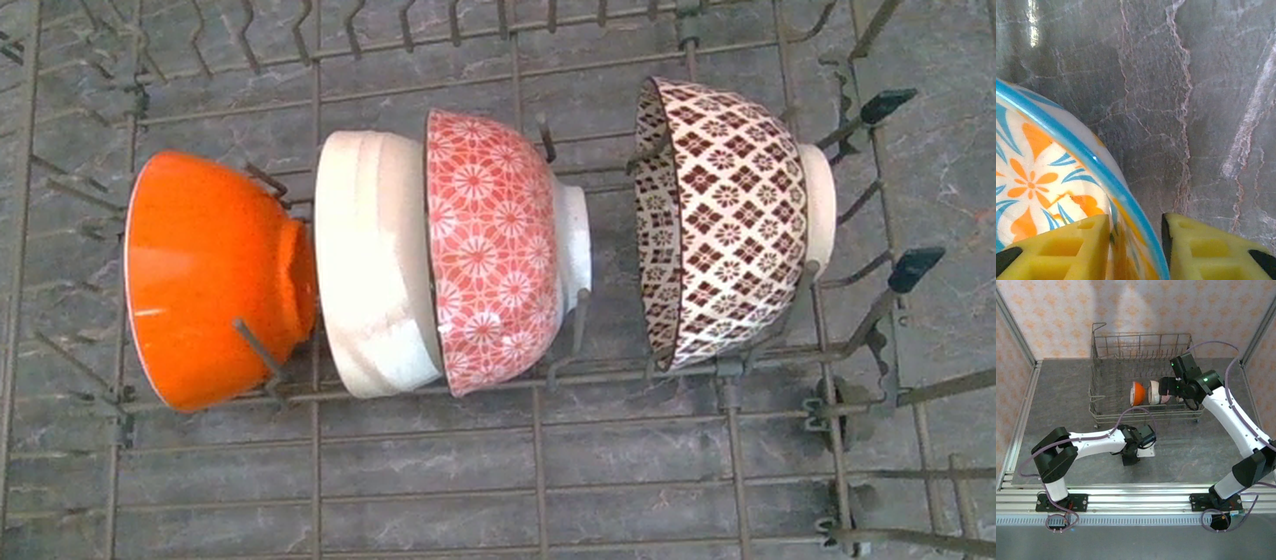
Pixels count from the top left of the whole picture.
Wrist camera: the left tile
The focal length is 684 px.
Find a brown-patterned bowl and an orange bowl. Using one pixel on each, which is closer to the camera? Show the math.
Brown-patterned bowl: pixel (728, 220), depth ≈ 22.3 cm
Orange bowl: pixel (212, 281), depth ≈ 26.8 cm
Comparison: 22.3 < 26.8
Closer to the camera: brown-patterned bowl
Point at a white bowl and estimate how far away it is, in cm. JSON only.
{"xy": [370, 265], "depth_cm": 24.4}
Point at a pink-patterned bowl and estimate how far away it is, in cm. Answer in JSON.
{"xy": [498, 246], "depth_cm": 23.4}
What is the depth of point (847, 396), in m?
0.326
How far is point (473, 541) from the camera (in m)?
0.347
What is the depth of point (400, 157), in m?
0.257
